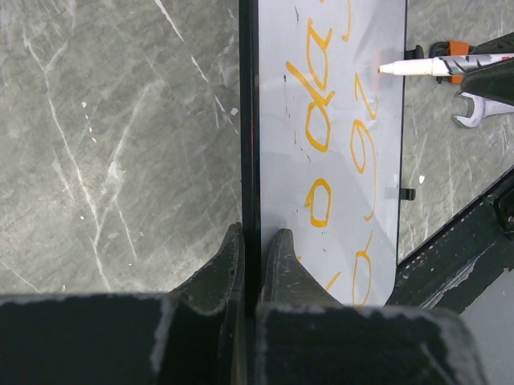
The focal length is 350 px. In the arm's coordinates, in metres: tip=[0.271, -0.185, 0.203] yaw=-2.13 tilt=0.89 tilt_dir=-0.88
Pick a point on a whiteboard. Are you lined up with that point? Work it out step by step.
Whiteboard: pixel (330, 127)
Going straight down, the gripper lands at: (198, 202)
Error right in the image ≈ 0.048 m
Error up in the image ≈ 0.052 m
Image right, in the arm's axes = (cos(yaw), sin(yaw)) = (cos(-2.13), sin(-2.13)) = (-0.531, -0.848)
Image up, in the arm's axes = (-sin(yaw), cos(yaw)) = (0.848, -0.531)
Move = error right × image right + error up × image up = 0.048 × (-0.531, -0.848) + 0.052 × (0.848, -0.531) = (0.019, -0.068) m
Goal = tip + move = (0.271, -0.185) + (0.019, -0.068) = (0.290, -0.253) m
Distance to move = √(0.019² + (-0.068)²) = 0.071 m
Lined up (within 0.02 m)? 0.071 ≥ 0.02, so no
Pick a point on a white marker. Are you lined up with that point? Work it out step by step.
White marker: pixel (443, 66)
Going straight down, the gripper lands at: (198, 202)
Error right in the image ≈ 0.098 m
Error up in the image ≈ 0.084 m
Image right, in the arm's axes = (cos(yaw), sin(yaw)) = (cos(-2.13), sin(-2.13)) = (-0.531, -0.848)
Image up, in the arm's axes = (-sin(yaw), cos(yaw)) = (0.848, -0.531)
Move = error right × image right + error up × image up = 0.098 × (-0.531, -0.848) + 0.084 × (0.848, -0.531) = (0.019, -0.128) m
Goal = tip + move = (0.271, -0.185) + (0.019, -0.128) = (0.290, -0.313) m
Distance to move = √(0.019² + (-0.128)²) = 0.129 m
Lined up (within 0.02 m)? 0.129 ≥ 0.02, so no
